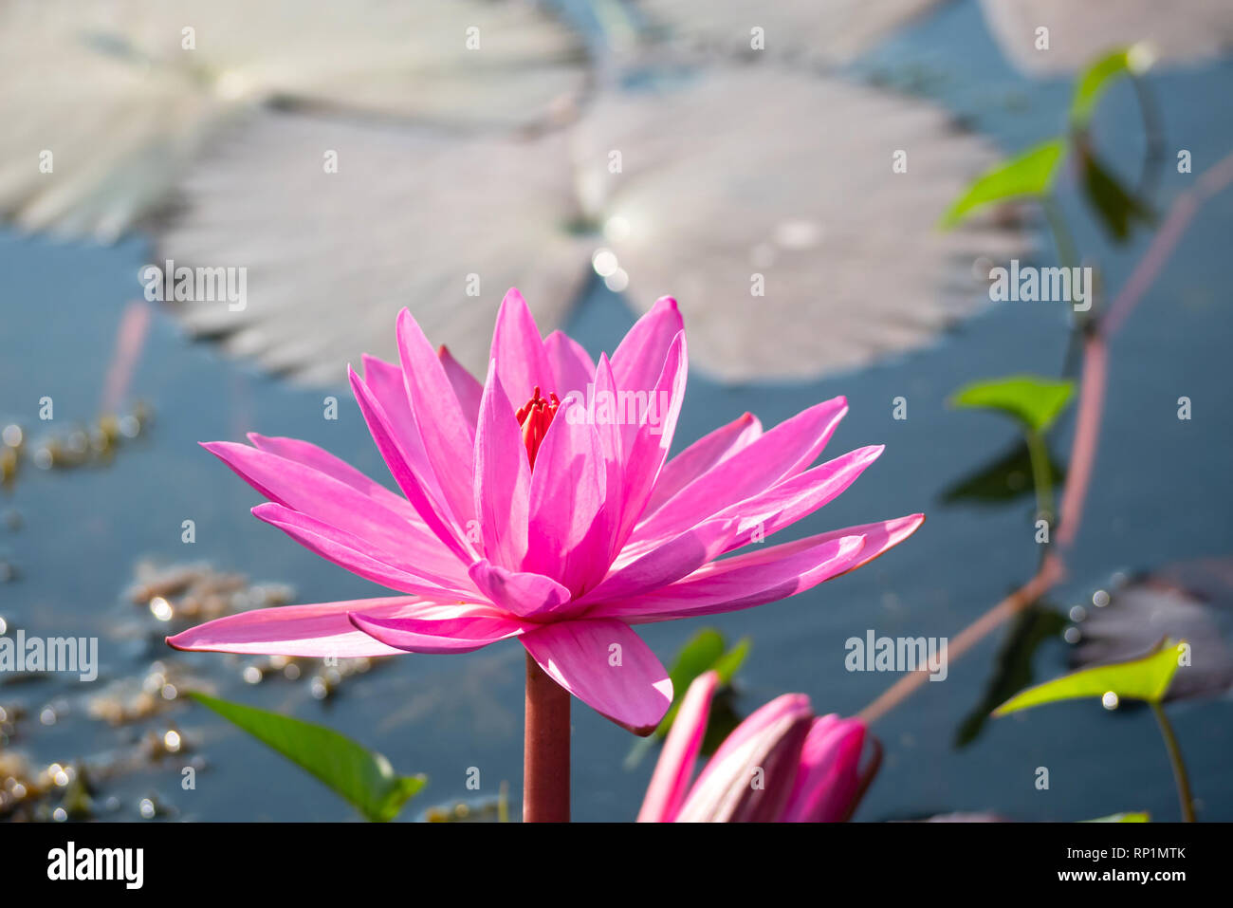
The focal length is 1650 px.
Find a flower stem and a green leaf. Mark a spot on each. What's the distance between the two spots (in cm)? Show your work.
Flower stem: pixel (545, 749), depth ≈ 30.4 cm
Green leaf: pixel (327, 758), depth ≈ 36.1 cm
Difference in the image plane ≈ 5.2 cm
Depth difference = 36.1 − 30.4 = 5.7 cm
Total distance = √(difference in the image plane² + depth difference²) = √(5.2² + 5.7²) = 7.7 cm
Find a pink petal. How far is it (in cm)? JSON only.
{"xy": [764, 574], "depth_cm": 30.6}
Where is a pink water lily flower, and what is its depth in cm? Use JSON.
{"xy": [545, 512], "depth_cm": 29.9}
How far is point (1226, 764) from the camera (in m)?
0.457
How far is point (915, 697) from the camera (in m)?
0.495
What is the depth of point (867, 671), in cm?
50.5
